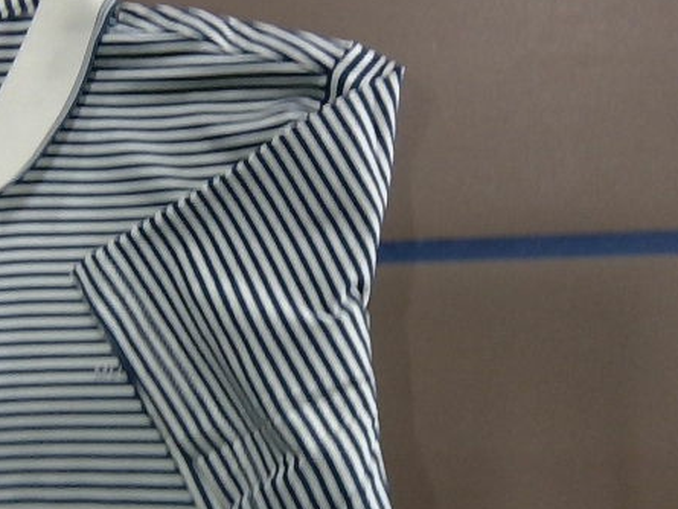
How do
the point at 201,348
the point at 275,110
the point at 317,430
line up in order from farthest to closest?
the point at 275,110, the point at 201,348, the point at 317,430

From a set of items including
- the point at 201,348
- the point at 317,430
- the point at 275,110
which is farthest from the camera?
the point at 275,110

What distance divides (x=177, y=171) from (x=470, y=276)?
5.38 inches

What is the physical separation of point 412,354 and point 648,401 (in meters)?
0.092

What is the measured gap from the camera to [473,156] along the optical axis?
307 mm

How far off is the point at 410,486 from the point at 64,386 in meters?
0.155

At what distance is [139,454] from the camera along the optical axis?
0.294m

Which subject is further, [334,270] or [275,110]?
[275,110]

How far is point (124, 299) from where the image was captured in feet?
0.995

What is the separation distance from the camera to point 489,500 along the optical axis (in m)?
0.281

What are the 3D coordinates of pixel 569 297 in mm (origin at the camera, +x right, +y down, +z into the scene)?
(93, 18, 292)

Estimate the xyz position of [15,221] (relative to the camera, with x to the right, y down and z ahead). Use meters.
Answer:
(-0.152, -0.016, 0.322)

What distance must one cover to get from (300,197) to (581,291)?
0.119 m

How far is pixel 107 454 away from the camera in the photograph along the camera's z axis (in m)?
0.296

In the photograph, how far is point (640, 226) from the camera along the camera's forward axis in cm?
29.3

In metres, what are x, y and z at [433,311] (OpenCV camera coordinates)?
(0.039, 0.024, 0.297)

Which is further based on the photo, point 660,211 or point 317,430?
point 660,211

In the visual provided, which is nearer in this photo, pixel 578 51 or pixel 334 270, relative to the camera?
pixel 334 270

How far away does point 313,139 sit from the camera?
292 mm

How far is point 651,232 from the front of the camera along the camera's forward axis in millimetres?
292

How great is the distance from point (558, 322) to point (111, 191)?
20.3 centimetres

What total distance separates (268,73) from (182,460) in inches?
6.80

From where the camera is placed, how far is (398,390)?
0.961 ft
